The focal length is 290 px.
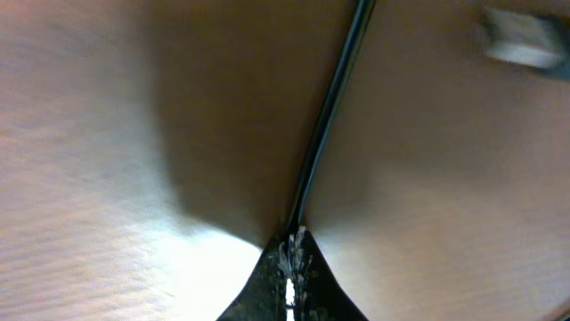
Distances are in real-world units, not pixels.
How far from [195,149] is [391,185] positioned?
0.06 metres

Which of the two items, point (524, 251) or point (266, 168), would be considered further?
point (524, 251)

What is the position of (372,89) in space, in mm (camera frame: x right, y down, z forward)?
(24, -18, 75)

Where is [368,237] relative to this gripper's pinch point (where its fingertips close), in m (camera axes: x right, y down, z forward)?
(0.029, -0.009, 0.001)

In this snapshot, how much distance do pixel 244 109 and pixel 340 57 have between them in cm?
2.7

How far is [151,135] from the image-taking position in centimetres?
7.6

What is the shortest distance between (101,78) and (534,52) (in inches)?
4.32

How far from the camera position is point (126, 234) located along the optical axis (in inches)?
3.47

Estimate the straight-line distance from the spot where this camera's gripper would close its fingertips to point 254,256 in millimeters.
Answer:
10

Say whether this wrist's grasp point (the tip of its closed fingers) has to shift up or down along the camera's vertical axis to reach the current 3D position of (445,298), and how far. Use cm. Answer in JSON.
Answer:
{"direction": "down", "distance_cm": 1.9}

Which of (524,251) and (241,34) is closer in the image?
(241,34)

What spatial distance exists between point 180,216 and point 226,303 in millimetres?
40

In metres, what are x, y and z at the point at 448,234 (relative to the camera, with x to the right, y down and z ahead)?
(0.056, 0.026, 0.098)

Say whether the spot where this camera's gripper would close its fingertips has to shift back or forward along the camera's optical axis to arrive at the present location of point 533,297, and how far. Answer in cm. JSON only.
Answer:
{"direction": "forward", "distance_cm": 1.9}

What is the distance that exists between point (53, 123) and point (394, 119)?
8.9 centimetres

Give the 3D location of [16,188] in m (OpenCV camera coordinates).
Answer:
(-0.074, 0.008, 0.080)

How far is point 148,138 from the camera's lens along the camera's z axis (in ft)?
0.25

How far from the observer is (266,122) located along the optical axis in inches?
3.03

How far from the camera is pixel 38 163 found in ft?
0.25

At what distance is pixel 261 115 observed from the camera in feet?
0.25

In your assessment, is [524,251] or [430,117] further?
[524,251]

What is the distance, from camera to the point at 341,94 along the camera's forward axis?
0.247ft

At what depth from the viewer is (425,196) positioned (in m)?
0.09

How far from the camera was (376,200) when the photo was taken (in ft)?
0.29
